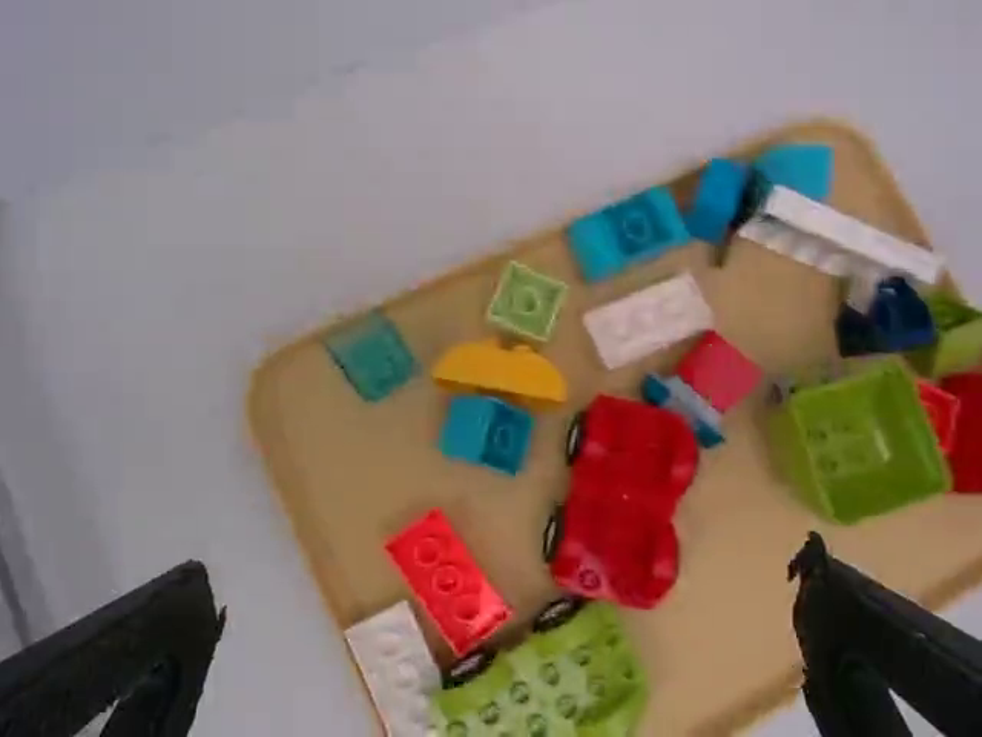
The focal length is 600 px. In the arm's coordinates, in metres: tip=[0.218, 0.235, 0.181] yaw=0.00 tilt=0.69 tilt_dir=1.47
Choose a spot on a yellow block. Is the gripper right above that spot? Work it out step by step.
Yellow block: at (500, 375)
Where the gripper would land: (469, 540)
Error right in the picture ≈ 0.013 m
Error up in the picture ≈ 0.077 m
Picture right, in the arm's axes = (cos(yaw), sin(yaw)) = (cos(0.00), sin(0.00)) = (1.000, 0.000)
Picture up, in the arm's axes = (-sin(yaw), cos(yaw)) = (0.000, 1.000)
Move = error right × picture right + error up × picture up = 0.013 × (1.000, 0.000) + 0.077 × (0.000, 1.000) = (0.013, 0.077) m
Goal = tip + move = (0.218, 0.235) + (0.013, 0.077) = (0.231, 0.312) m
Distance to move = √(0.013² + 0.077²) = 0.078 m
Lined up (within 0.02 m)? 0.078 ≥ 0.02, so no
